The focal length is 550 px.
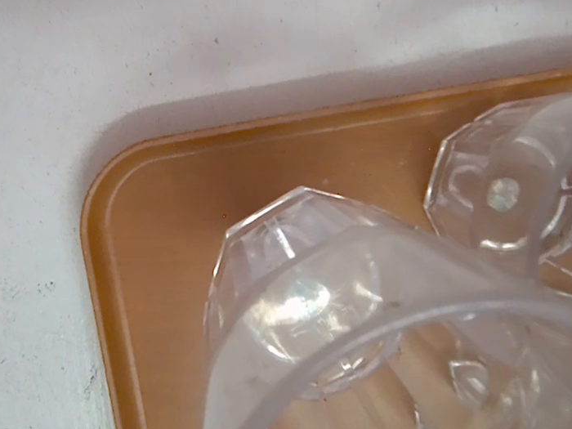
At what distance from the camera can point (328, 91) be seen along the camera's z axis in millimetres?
222

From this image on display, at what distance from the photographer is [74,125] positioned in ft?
0.684

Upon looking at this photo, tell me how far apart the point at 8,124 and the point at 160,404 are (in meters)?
0.128

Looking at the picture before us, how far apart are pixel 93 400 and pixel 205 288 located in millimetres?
71

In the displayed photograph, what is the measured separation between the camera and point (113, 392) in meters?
0.221

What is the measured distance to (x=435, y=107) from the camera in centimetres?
22.7

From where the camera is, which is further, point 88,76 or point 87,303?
point 87,303

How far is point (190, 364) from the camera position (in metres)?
0.235

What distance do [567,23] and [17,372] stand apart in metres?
0.262

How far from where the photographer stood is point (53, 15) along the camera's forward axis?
19.8cm

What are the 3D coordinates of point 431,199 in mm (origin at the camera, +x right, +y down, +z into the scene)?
(56, -6, 233)

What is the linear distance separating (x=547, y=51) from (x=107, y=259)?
0.627 ft

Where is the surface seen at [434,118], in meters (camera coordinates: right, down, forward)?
(0.056, -0.036, 0.227)

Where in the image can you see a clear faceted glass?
(392, 359)

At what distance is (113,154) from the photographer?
21.4 cm

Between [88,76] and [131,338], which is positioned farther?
[131,338]

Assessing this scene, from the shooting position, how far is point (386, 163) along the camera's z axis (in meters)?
0.229
